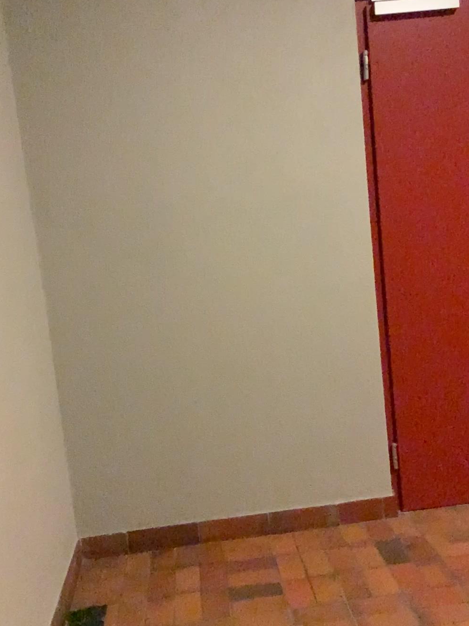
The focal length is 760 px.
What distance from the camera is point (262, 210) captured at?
306cm

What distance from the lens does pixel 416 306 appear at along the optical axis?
321cm

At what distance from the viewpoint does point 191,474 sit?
10.5 ft

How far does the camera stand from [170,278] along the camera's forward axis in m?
3.08

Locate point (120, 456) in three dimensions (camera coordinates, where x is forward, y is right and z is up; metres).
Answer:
(3.17, -0.48, -0.60)

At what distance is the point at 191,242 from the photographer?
10.1 ft

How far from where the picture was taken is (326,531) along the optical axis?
126 inches

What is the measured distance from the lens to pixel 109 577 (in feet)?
9.77

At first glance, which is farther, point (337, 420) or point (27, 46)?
point (337, 420)

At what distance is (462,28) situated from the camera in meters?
3.04

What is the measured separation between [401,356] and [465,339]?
29 cm

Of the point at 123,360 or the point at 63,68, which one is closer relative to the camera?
the point at 63,68

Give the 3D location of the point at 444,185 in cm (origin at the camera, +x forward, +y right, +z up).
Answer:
(314, 88, 53)

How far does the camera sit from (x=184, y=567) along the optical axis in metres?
3.01

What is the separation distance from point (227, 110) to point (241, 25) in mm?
334

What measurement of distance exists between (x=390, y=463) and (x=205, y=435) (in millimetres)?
824

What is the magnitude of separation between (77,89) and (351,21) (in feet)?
3.67

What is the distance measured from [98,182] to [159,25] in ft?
2.14

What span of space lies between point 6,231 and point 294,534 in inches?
67.1

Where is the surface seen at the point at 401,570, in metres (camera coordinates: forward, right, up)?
(2.82, 0.62, -0.95)
